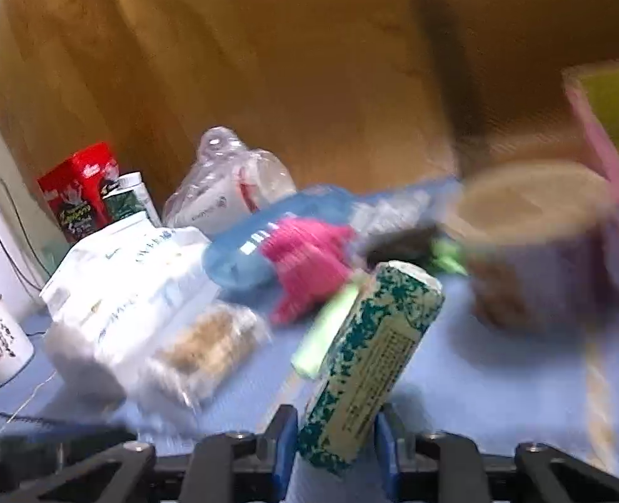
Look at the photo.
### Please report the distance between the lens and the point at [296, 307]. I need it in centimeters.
29 cm

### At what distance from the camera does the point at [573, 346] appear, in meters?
0.18 m

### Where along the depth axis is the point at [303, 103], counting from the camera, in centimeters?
52 cm

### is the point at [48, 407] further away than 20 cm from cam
Yes

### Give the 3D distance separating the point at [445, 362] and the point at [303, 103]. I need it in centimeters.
39 cm

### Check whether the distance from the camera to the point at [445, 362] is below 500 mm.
Yes

